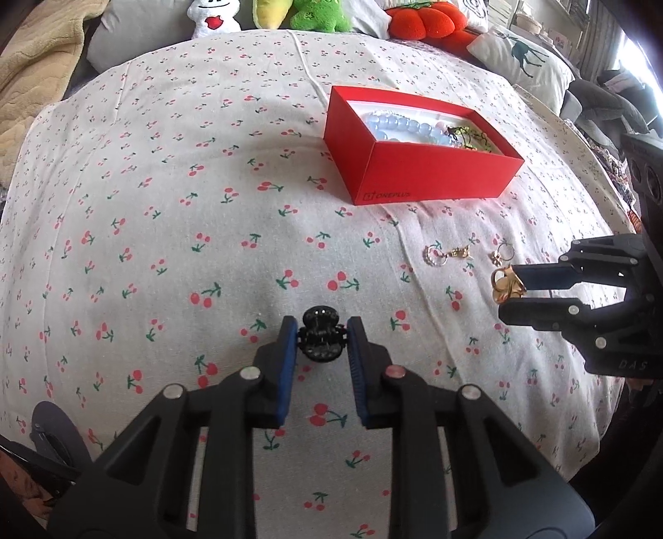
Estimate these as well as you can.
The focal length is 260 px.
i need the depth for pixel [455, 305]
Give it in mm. Approx. 148 millimeters.
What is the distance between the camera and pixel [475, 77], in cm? Approx. 39.8 centimeters.
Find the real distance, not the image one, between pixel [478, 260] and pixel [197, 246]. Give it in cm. Approx. 20.2 centimeters.
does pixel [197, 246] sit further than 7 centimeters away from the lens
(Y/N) Y.
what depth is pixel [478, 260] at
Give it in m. Approx. 0.173 meters.
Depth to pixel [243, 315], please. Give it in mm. Approx. 128 millimeters.
